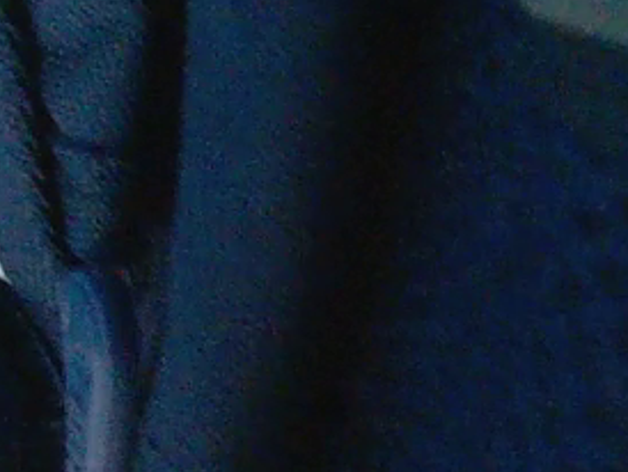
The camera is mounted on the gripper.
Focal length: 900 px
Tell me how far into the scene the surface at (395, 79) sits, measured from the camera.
About 3.3 in.
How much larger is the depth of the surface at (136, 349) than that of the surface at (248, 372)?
About 1.1 in.
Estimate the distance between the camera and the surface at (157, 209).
About 4.7 in.
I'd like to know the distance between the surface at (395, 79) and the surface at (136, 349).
About 2.2 in.
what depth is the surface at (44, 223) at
About 4.9 in.
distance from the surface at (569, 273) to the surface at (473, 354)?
About 0.5 in.
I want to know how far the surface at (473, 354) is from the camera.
About 2.9 in.
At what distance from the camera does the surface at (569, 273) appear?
About 2.5 in.
